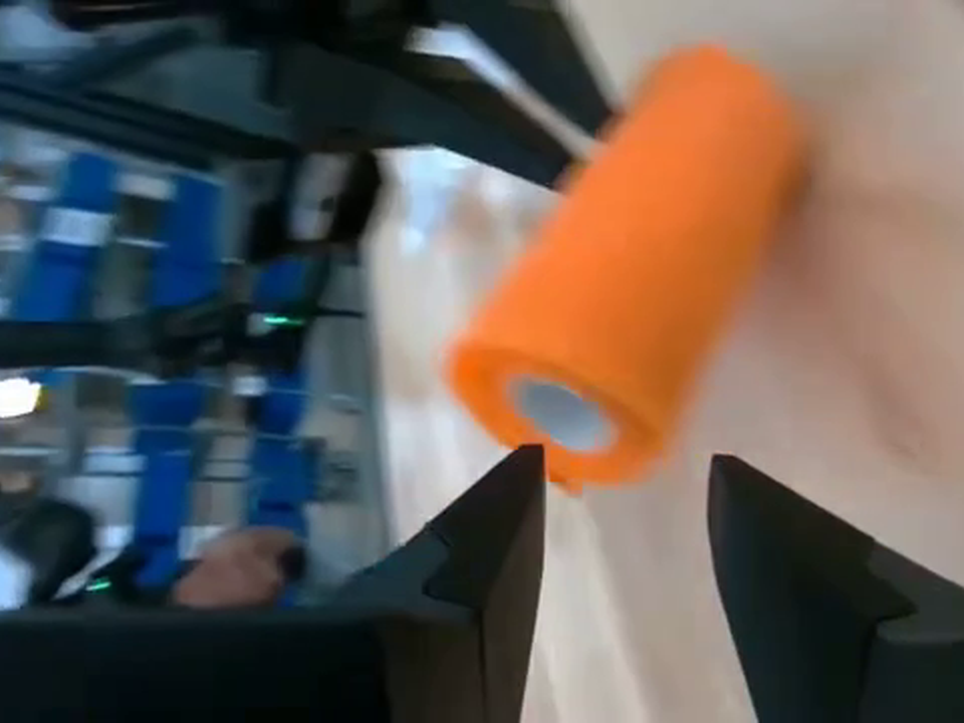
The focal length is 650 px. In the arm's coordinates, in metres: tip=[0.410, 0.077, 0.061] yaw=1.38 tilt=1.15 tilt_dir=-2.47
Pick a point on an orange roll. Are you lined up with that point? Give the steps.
Orange roll: at (587, 342)
Going straight down, the gripper lands at: (866, 490)
Error right in the picture ≈ 0.002 m
Error up in the picture ≈ 0.022 m
Picture right, in the arm's axes = (cos(yaw), sin(yaw)) = (cos(1.38), sin(1.38)) = (0.190, 0.982)
Picture up, in the arm's axes = (-sin(yaw), cos(yaw)) = (-0.982, 0.190)
Move = error right * picture right + error up * picture up = 0.002 * (0.190, 0.982) + 0.022 * (-0.982, 0.190) = (-0.021, 0.006) m
New position = tip + move = (0.410, 0.077) + (-0.021, 0.006) = (0.389, 0.083) m
Distance to move = sqrt((-0.021)^2 + 0.006^2) = 0.022 m
Lined up (within 0.02 m)? 0.022 >= 0.02, so no
